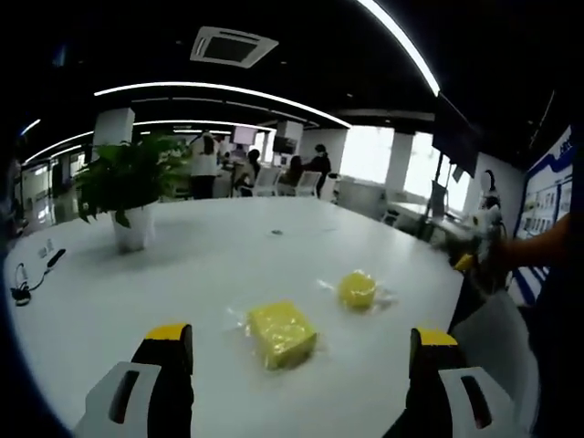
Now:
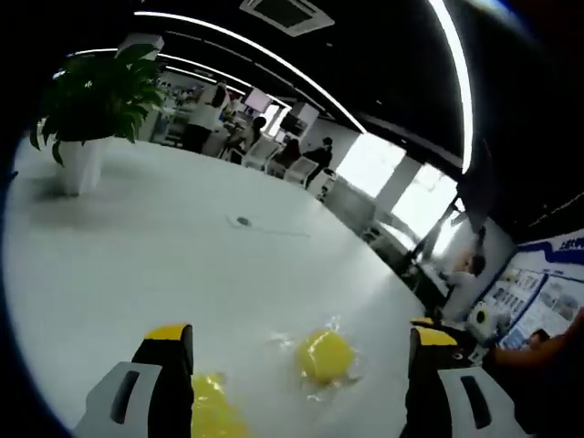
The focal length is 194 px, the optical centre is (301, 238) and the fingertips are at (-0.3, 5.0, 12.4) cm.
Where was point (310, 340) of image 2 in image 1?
[344, 280]
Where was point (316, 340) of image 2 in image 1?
[348, 278]
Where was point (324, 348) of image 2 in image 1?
[353, 282]
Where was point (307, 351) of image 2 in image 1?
[344, 288]
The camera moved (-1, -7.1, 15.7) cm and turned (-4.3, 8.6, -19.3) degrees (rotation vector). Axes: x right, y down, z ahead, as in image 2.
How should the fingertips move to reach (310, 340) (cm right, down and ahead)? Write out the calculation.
Same point in image 1: (344, 280)
Lens distortion: too large to triangulate
Depth ≈ 24.5 cm
Right of the camera ≈ 1.2 cm
Down from the camera ≈ 14.3 cm
From the fingertips = (right, down, depth) − fingertips = (1.2, 14.3, 24.5) − (-0.3, 5.0, 12.4) = (1.5, 9.3, 12.1) cm
Is that point where the fingertips would close? no
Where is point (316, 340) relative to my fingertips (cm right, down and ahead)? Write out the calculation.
Same point in image 1: (348, 278)
Lens distortion: too large to triangulate
Depth ≈ 24.4 cm
Right of the camera ≈ 2.0 cm
Down from the camera ≈ 14.2 cm
From the fingertips = (right, down, depth) − fingertips = (2.0, 14.2, 24.4) − (-0.3, 5.0, 12.4) = (2.3, 9.2, 12.0) cm
Is that point where the fingertips would close? no
